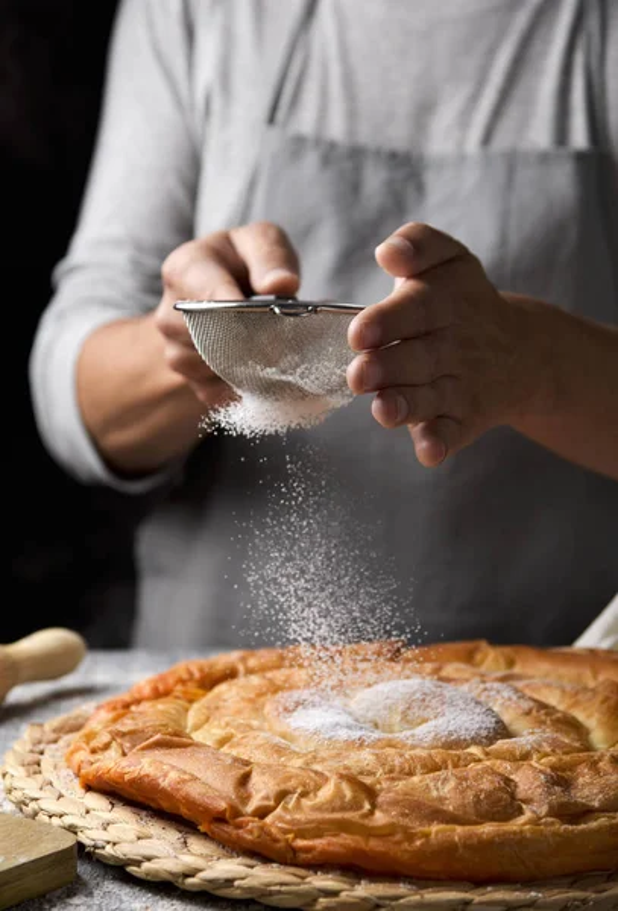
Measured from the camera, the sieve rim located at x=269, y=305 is 28 inches away.
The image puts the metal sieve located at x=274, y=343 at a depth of 30 inches.
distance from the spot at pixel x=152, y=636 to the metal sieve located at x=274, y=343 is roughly 16 inches
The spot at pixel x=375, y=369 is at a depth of 27 inches.
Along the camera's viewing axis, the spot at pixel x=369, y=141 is 40 inches out.
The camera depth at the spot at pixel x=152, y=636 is 43 inches.
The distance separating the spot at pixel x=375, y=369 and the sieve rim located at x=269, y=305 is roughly 2 inches.
